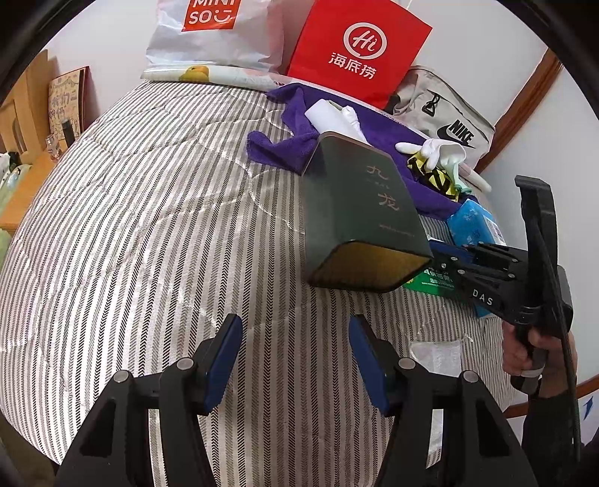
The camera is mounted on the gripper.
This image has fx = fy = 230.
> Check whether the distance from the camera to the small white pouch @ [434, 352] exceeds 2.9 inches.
yep
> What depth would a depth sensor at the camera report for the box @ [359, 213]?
5.1 inches
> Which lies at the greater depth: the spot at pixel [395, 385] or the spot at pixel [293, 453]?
the spot at pixel [293, 453]
